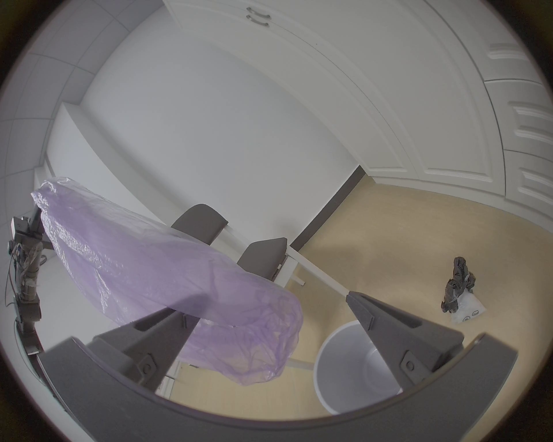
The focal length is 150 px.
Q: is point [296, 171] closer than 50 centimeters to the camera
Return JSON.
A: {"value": false}
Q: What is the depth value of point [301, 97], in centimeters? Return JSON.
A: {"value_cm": 66.3}
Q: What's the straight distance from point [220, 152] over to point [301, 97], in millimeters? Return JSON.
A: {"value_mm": 626}
